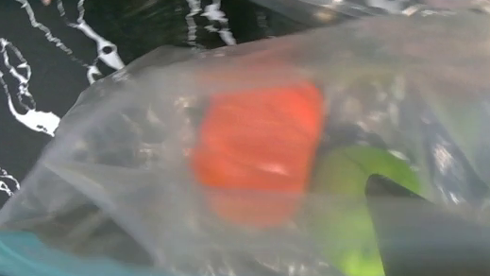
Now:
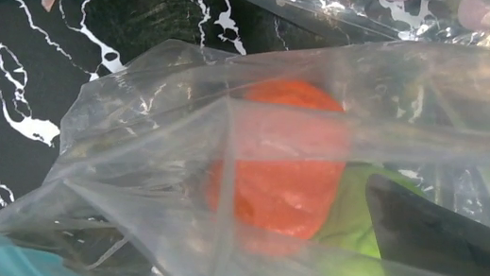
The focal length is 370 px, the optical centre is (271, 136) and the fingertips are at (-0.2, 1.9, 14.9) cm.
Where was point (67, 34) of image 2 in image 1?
[67, 30]
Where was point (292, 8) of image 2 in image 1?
out of view
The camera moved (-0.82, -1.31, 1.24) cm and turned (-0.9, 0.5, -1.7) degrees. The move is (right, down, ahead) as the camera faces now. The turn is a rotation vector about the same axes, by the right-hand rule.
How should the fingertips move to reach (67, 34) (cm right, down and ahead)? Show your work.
Same point in image 1: (67, 30)
Lens distortion: small
With the camera's turn undone = (67, 30) rotated by (0.9, -0.5, 1.7) degrees = (65, 17)
Shift in y = 17 - 34 = -17 px
Pixels from centre = 17 - 136 = -119 px
Depth = (focal length * move down - pixels from centre * move ahead) / shift = (370 * (-1.31) - (-119) * 1.24) / (-17) = (-484.7 - (-147.56)) / (-17) = -337.14 / (-17) = 19.8 cm
Right of the camera ~ -11.1 cm
Down from the camera ~ -5.5 cm
Offset = (right, down, depth) - fingertips = (-11.1, -5.5, 19.8) - (-0.2, 1.9, 14.9) = (-10.9, -7.4, 4.9) cm
Would closing now pinch that exact spot? no
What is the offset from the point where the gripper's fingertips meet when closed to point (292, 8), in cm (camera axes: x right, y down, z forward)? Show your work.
Same point in image 1: out of view, so can't triangulate
Depth ~ 19.2 cm
Right of the camera = (x - centre x) * depth / focal length = (292 - 271) * 19.2 / 370 = 1.1 cm
Down from the camera = (y - centre y) * depth / focal length = (8 - 136) * 19.2 / 370 = -6.6 cm
Offset = (right, down, depth) - fingertips = (1.1, -6.6, 19.2) - (-0.2, 1.9, 14.9) = (1.3, -8.5, 4.3) cm
Would closing now pinch that exact spot? no
